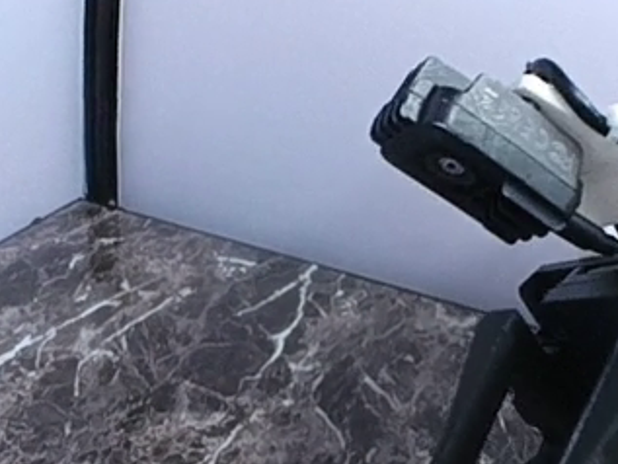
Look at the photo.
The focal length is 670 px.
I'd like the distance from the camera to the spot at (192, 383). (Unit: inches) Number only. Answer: 18.4
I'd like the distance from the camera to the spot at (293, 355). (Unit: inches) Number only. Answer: 19.8
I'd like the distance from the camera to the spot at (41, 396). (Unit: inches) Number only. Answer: 17.2
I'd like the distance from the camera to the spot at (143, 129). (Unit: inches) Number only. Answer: 30.5
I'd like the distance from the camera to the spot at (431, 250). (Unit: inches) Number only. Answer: 26.3
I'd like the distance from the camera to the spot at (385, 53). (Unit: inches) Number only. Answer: 24.2
